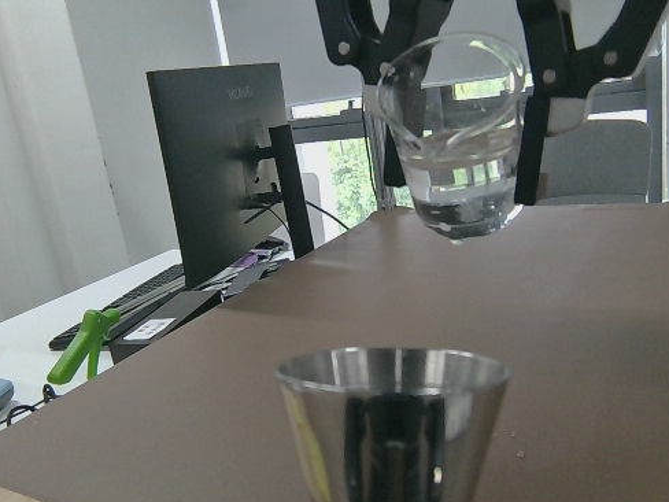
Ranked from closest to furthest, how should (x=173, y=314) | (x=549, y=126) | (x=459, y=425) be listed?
(x=459, y=425)
(x=549, y=126)
(x=173, y=314)

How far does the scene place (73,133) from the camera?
7.818 feet

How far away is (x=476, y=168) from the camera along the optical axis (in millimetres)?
256

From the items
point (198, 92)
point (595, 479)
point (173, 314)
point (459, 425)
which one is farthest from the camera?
point (173, 314)

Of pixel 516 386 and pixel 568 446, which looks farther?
pixel 516 386

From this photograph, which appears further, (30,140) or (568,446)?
(30,140)

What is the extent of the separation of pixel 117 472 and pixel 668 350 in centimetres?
53.2

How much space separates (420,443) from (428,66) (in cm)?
17.4

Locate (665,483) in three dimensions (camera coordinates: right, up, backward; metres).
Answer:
(0.231, -0.162, -0.439)

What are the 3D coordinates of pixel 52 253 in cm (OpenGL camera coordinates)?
(-115.6, -0.9, -262.8)

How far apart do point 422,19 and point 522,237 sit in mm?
857

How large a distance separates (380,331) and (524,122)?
0.542 m

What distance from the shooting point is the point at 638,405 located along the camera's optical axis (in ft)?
1.759

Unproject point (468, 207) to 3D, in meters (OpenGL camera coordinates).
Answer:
(0.056, 0.018, -0.265)

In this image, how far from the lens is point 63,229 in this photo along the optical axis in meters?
2.544

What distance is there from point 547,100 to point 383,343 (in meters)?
0.518

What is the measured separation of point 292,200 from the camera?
1179 mm

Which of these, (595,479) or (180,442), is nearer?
(595,479)

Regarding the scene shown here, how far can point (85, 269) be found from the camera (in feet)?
8.415

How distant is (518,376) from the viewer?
61.7cm

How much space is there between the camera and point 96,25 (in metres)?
2.359

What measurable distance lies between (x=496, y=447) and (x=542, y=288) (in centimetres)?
37.2

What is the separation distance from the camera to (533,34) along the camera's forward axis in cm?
24.6
